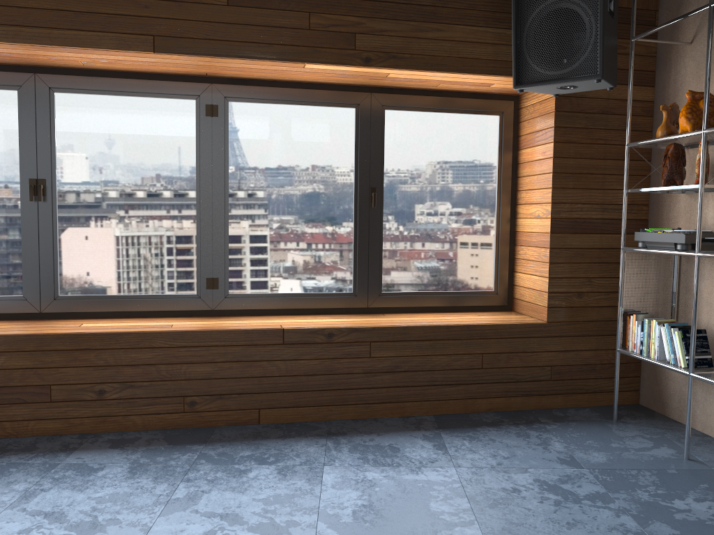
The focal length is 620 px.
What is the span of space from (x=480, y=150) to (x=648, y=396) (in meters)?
1.85

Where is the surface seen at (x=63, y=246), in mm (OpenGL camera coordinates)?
(-1686, 115, -3555)

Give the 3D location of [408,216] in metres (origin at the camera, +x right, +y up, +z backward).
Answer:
(0.33, 0.32, -3.96)

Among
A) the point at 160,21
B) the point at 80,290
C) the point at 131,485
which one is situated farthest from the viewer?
the point at 80,290

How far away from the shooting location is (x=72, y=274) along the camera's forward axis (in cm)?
357

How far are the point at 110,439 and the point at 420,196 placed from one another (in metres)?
2.28

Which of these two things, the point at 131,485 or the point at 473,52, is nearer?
the point at 131,485

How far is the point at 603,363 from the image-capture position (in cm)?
381

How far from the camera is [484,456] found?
2972 mm

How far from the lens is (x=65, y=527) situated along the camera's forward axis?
7.34 feet

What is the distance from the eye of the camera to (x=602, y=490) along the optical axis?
261cm

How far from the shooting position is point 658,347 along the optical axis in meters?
3.22

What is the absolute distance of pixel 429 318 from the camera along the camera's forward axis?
3.77 metres

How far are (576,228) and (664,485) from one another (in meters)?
1.55

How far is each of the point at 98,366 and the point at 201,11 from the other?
6.25 ft

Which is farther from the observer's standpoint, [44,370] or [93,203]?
[93,203]

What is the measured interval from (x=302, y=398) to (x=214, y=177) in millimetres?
1396

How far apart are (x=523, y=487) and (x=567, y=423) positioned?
970 millimetres

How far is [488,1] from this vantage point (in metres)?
3.47

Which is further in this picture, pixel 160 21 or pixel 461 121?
pixel 461 121

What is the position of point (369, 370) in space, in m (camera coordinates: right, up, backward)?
(0.07, -0.59, -3.49)

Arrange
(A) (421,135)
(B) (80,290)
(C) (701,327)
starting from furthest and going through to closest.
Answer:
(A) (421,135) > (B) (80,290) > (C) (701,327)

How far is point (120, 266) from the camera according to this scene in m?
3.63
